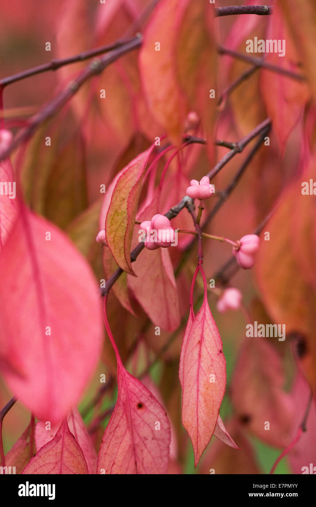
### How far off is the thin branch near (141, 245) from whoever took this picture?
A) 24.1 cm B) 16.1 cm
A

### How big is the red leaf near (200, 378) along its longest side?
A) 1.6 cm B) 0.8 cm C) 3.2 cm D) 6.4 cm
D

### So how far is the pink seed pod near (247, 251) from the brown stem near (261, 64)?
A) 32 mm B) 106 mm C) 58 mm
B

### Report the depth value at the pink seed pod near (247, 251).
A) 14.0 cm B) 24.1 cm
B

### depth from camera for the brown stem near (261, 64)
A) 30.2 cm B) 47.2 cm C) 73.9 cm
A

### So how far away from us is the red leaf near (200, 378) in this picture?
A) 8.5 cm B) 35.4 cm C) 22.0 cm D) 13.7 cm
C

